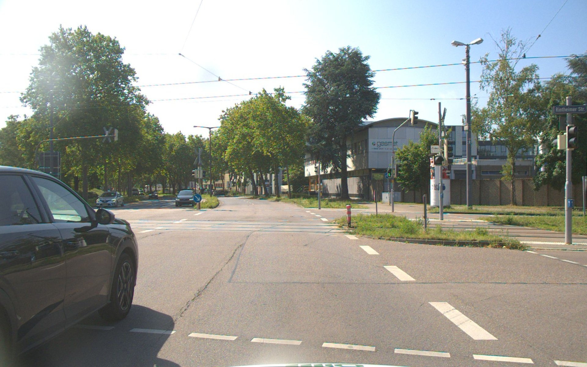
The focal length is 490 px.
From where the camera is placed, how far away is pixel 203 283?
25.6 feet

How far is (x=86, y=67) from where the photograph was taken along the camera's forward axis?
57382 mm

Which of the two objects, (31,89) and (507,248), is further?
(31,89)

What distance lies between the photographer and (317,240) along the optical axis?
1412cm

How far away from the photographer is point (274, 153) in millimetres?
68986

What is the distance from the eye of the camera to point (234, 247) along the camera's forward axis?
1216 cm

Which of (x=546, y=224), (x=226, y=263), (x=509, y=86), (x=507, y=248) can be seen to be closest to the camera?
(x=226, y=263)

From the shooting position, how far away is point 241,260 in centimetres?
1025

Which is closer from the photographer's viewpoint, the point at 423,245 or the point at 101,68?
the point at 423,245

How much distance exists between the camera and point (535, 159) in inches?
1482

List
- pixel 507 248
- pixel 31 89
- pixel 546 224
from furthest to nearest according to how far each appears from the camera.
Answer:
pixel 31 89 > pixel 546 224 > pixel 507 248

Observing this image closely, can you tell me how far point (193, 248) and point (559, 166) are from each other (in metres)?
31.2

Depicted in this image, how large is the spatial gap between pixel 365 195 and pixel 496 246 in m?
50.7

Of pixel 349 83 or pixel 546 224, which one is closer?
pixel 546 224

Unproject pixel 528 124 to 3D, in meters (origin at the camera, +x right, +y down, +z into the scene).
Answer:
(17.62, -4.11, 37.84)

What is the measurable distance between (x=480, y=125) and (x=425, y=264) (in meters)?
32.8

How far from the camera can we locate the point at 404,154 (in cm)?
4898

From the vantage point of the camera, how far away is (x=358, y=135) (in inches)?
2523

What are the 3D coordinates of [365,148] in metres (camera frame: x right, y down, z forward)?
(8.33, -3.76, 61.26)

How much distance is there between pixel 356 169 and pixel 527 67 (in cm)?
2876

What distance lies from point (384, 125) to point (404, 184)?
1274cm

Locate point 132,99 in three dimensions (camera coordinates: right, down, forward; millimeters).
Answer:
(-18736, -8700, 55876)

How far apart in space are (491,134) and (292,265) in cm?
3560
